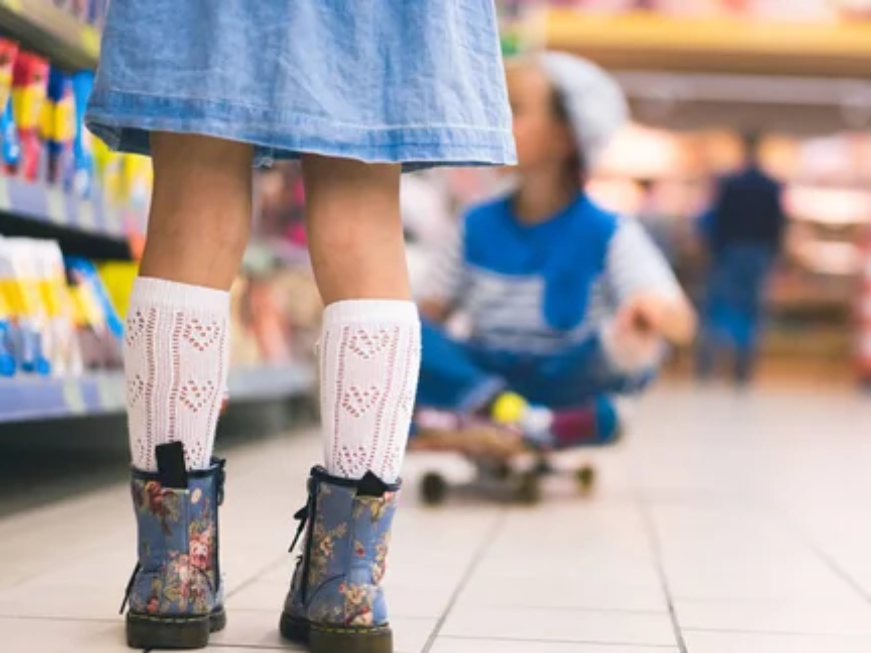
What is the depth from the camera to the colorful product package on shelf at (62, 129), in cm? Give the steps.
Opposite edges: (60, 70), (60, 185)
Physical span across the view ≈ 21.7 cm
Span in pixels = 185 - 70 = 115 px
Focal length ≈ 1490 px
Distance from the camera = focal length × physical span / span in pixels = 1490 × 21.7 / 115 = 281.2 cm
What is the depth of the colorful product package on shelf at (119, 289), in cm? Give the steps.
Opposite edges: (101, 261), (123, 317)
Physical span across the view ≈ 12.8 cm
Span in pixels = √((123 - 101)² + (317 - 261)²) = 60 px
Distance from the camera = focal length × physical span / span in pixels = 1490 × 12.8 / 60 = 317.9 cm
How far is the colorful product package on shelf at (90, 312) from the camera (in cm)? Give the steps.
Opposite edges: (84, 258), (108, 370)
Physical span across the view ≈ 22.7 cm
Span in pixels = √((108 - 84)² + (370 - 258)²) = 115 px
Distance from the camera = focal length × physical span / span in pixels = 1490 × 22.7 / 115 = 294.1 cm
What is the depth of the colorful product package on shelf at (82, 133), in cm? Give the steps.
Opposite edges: (83, 71), (83, 196)
Physical span across the view ≈ 24.7 cm
Span in pixels = 196 - 71 = 125 px
Distance from the camera = focal length × physical span / span in pixels = 1490 × 24.7 / 125 = 294.4 cm
